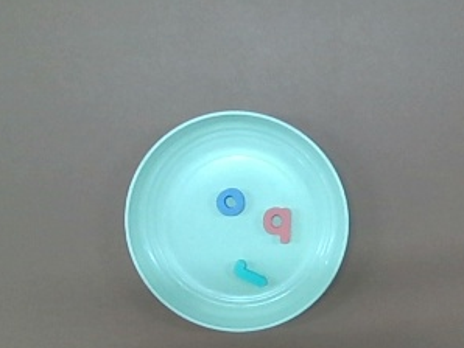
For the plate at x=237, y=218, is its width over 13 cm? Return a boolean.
true
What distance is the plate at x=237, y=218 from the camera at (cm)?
55.1
